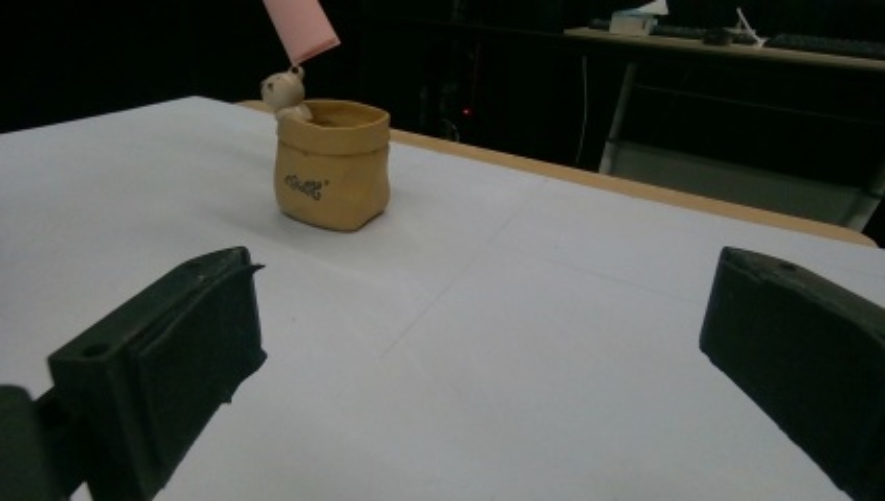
the small tan pouch-shaped holder how wide
In millimeters, please.
76 millimetres
